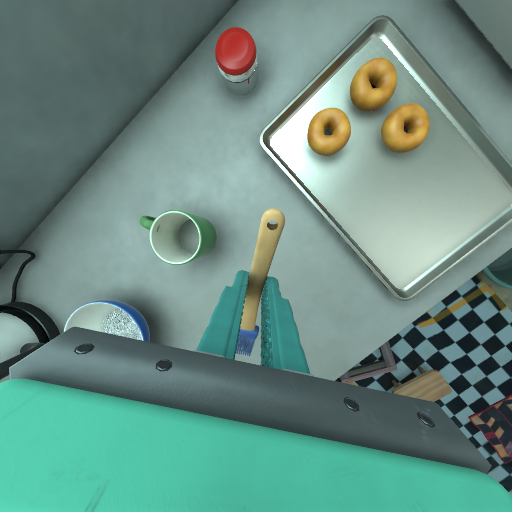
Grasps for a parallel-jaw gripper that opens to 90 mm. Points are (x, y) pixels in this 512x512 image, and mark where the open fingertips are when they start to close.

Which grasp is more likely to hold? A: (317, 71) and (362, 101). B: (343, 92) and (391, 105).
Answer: B

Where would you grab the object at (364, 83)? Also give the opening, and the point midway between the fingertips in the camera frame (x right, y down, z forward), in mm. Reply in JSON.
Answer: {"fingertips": [[347, 75], [391, 107]], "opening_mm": 88, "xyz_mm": [185, -268, 349]}

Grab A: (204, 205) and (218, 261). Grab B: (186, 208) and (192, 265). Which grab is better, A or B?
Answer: B

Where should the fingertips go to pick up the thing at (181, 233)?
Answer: [[195, 212], [199, 260]]

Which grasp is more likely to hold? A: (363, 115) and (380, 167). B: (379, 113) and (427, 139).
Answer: B

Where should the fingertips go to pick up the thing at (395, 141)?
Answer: [[384, 110], [416, 155]]

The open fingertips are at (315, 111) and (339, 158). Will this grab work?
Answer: Yes

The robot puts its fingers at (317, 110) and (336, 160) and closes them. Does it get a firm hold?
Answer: Yes

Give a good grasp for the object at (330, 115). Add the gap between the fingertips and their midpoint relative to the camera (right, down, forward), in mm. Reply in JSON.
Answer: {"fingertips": [[303, 123], [349, 149]], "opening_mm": 90, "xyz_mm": [119, -202, 362]}

